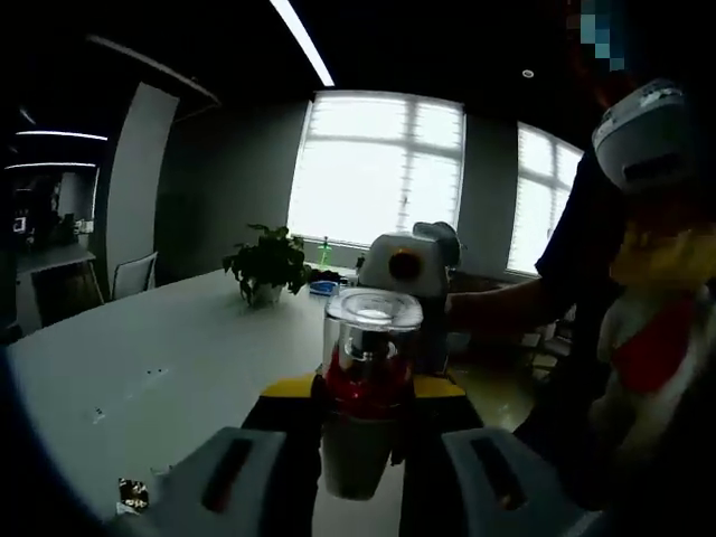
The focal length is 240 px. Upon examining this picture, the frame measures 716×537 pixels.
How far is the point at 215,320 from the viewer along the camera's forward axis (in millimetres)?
728

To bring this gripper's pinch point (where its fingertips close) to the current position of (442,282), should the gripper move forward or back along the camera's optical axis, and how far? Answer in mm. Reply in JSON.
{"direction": "forward", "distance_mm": 57}

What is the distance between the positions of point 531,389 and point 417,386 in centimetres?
236.8

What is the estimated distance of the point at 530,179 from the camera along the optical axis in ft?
6.70

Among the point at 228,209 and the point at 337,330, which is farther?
the point at 228,209

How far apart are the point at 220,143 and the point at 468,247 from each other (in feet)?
10.79

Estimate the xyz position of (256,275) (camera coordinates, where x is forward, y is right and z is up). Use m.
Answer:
(0.872, -0.419, -0.030)

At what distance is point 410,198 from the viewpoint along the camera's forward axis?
91.90 inches

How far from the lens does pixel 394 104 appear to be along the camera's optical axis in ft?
7.12

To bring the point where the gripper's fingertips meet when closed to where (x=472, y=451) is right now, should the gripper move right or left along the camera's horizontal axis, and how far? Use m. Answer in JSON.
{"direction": "right", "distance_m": 0.033}

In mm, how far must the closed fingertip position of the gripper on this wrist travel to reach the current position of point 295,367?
537

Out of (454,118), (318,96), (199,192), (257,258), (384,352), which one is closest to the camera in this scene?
(384,352)

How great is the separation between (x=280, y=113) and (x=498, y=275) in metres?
3.14

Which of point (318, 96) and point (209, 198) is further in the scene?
point (209, 198)

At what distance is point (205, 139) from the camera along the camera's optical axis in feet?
7.87

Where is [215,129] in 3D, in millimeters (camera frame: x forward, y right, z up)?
(2368, -2028, 1916)

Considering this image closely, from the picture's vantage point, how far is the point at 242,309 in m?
0.87

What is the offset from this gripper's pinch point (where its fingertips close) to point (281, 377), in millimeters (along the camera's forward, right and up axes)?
(401, -201, -226)

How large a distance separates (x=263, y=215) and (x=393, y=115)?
184.0cm

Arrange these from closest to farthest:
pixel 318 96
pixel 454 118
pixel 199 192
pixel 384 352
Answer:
pixel 384 352 < pixel 454 118 < pixel 318 96 < pixel 199 192

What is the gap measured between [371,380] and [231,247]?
2.97 metres

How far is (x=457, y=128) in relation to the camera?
212.0 cm

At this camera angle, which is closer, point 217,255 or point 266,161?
point 266,161

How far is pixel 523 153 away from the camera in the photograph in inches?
78.78

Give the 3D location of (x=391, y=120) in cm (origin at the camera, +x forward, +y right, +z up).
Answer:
(221.5, 31.5, 162.2)

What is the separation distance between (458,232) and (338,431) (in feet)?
7.94

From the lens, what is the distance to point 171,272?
266.5 cm
